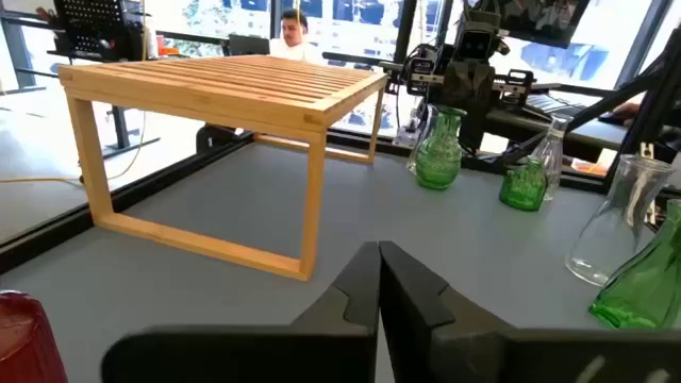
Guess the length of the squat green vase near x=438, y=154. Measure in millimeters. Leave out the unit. 135
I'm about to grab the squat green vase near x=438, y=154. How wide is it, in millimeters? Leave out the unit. 68
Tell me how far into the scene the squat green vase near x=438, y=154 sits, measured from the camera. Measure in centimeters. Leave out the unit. 56.2
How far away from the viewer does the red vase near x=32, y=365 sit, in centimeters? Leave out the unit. 13.7
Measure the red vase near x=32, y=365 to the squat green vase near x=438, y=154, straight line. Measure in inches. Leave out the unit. 20.7
